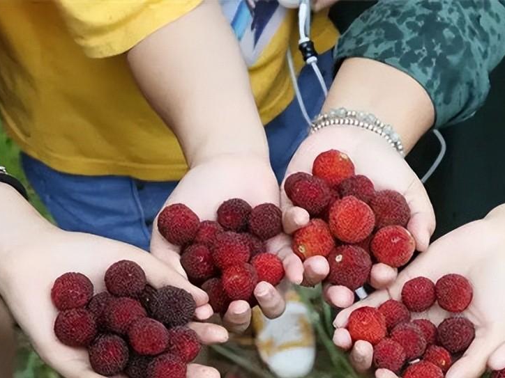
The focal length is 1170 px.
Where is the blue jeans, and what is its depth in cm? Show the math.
Position in the image: (148, 197)
Edges: (53, 217), (324, 99)
Apparent span = sqrt((324 - 53)^2 + (217 - 99)^2) = 296 px
Real span: about 27.6 cm
Depth = focal length * real span / apparent span = 1170 * 27.6 / 296 = 109.1 cm
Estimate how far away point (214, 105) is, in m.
0.964
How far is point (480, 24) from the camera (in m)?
1.001
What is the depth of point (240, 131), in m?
0.971
